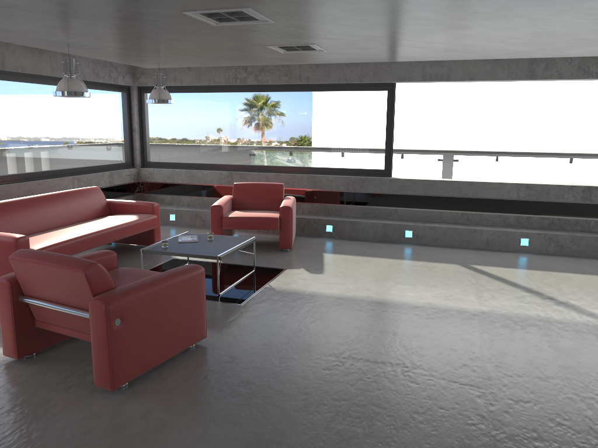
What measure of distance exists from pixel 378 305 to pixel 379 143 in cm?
389

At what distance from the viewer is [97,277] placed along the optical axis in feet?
11.3

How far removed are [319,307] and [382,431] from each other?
214cm

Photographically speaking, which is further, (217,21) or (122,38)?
(122,38)

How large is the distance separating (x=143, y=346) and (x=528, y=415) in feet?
8.51

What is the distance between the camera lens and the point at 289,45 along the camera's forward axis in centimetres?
559

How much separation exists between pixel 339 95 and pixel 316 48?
8.81 feet

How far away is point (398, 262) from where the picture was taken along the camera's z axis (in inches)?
271

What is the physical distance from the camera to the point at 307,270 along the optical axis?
6.47 meters

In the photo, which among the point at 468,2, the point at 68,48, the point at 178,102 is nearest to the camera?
the point at 468,2

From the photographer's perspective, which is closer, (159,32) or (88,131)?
(159,32)

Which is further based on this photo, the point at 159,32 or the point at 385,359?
the point at 159,32

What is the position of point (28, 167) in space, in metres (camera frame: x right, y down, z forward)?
(-3.89, -0.81, 7.44)

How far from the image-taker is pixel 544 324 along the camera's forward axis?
4.78m

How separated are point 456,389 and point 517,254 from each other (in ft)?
14.5

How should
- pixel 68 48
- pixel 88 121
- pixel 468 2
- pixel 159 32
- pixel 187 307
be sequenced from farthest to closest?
1. pixel 88 121
2. pixel 68 48
3. pixel 159 32
4. pixel 187 307
5. pixel 468 2

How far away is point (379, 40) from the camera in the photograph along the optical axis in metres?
5.25

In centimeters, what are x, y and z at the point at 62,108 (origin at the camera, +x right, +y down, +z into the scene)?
(-365, -178, 800)

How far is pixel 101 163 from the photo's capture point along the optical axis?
29.3 feet

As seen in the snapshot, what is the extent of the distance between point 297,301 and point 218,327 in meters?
1.00

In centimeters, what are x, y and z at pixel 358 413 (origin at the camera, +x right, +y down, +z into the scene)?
(38, 120, 327)

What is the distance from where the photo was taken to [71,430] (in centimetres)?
307

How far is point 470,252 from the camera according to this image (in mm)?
7507
